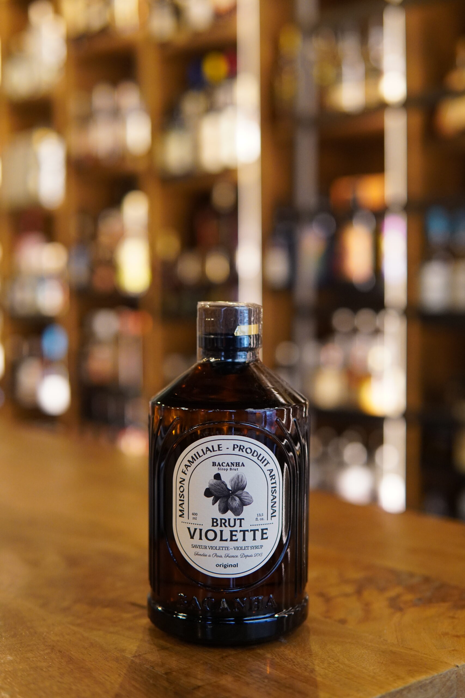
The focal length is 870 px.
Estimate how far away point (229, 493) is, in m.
0.389
